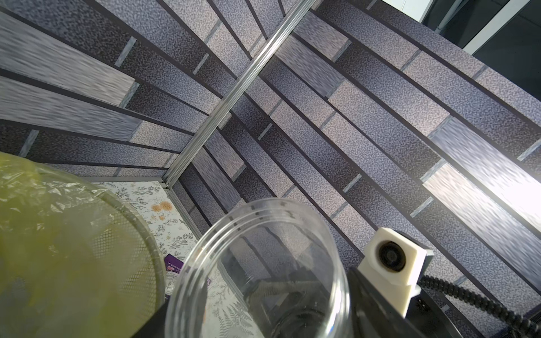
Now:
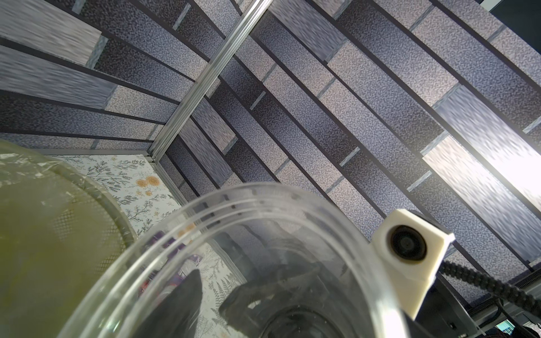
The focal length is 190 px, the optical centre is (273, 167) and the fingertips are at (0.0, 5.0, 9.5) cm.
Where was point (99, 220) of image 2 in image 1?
[132, 239]
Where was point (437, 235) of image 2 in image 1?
[412, 247]
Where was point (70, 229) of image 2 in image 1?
[108, 246]
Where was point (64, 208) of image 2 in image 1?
[106, 228]
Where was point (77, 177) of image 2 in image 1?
[117, 202]
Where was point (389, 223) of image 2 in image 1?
[377, 239]
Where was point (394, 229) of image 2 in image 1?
[381, 244]
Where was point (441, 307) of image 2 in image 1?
[436, 327]
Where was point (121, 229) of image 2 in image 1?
[150, 247]
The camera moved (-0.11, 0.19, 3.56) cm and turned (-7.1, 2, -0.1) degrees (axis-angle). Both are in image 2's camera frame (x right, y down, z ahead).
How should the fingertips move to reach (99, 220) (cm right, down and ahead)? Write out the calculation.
Match in image 1: (132, 239)
Lens distortion: small
Without the rotation = (132, 239) rotated by (7.1, -2, 0.1) degrees = (127, 214)
Disparity in x = 127 - 99 = 28 px
Pixels from centre = 127 - 273 = -146 px
Depth = (focal length * move right - pixels from centre * move ahead) / disparity = (190 * (-0.11) - (-146) * 3.56) / 28 = (-20.9 - (-519.76)) / 28 = 498.86 / 28 = 17.8 cm
Right of the camera: about -16.3 cm
Down from the camera: about 4.7 cm
Offset = (right, down, depth) - fingertips = (-16.3, 4.7, 17.8) - (0.0, 5.0, 9.5) = (-16.3, -0.3, 8.3) cm
Would the fingertips close on that exact spot? no
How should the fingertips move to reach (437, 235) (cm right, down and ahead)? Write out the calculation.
Match in image 1: (412, 247)
Lens distortion: small
Without the rotation = (412, 247) rotated by (7.1, -2, 0.1) degrees = (396, 219)
Disparity in x = 396 - 437 = -41 px
Pixels from centre = 396 - 273 = 123 px
Depth = (focal length * move right - pixels from centre * move ahead) / disparity = (190 * (-0.11) - 123 * 3.56) / (-41) = (-20.9 - 437.88) / (-41) = -458.78 / (-41) = 11.2 cm
Right of the camera: about 9.7 cm
Down from the camera: about 3.7 cm
Offset = (right, down, depth) - fingertips = (9.7, 3.7, 11.2) - (0.0, 5.0, 9.5) = (9.7, -1.3, 1.7) cm
Would the fingertips close on that exact spot? no
